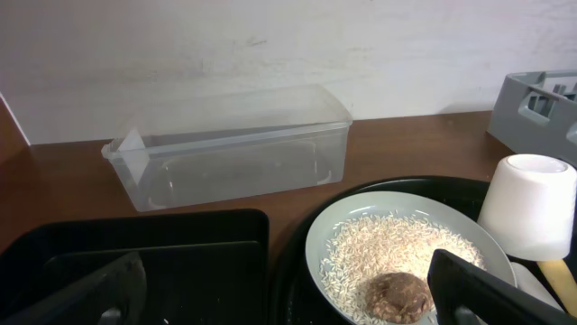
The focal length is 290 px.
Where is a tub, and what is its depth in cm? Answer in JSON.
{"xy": [236, 155], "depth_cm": 36.2}
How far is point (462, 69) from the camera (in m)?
0.59
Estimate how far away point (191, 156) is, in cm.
35.0
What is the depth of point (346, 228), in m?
0.33
